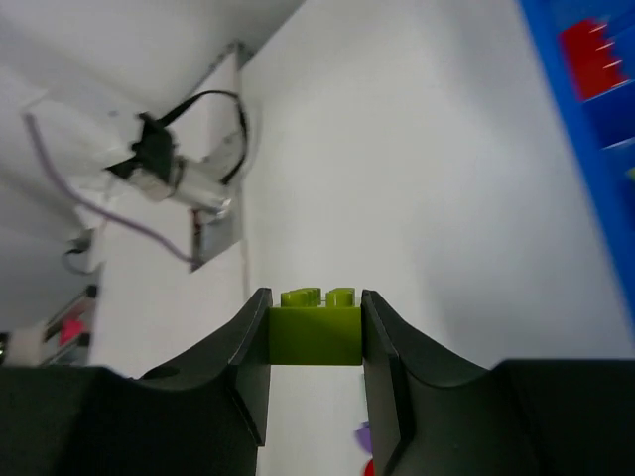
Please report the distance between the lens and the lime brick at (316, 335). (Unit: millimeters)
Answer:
Around 127 mm.
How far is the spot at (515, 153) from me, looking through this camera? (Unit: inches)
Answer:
Around 11.8 in.
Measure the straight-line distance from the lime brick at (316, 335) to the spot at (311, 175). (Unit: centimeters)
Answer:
Best guess: 35.7 cm.
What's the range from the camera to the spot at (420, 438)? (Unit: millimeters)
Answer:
The spot at (420, 438) sits about 62 mm away.
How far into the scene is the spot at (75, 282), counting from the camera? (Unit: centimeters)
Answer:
It's 144.9 cm away.
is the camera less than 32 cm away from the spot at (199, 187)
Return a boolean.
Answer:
false
